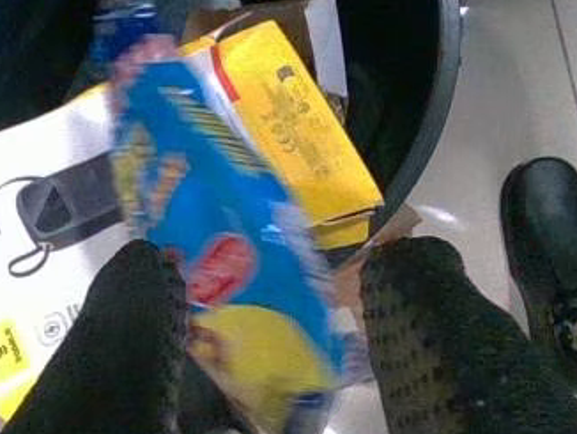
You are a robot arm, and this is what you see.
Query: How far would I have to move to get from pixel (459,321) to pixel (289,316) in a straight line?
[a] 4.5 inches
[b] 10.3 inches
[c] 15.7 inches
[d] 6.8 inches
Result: a
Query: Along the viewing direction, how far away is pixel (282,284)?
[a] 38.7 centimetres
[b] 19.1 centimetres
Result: b
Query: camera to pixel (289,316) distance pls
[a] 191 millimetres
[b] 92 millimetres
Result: a
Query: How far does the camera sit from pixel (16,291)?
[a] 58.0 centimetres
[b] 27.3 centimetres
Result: b
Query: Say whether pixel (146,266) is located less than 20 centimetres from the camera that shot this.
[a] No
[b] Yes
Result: b
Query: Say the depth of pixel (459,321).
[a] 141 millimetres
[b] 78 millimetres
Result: b
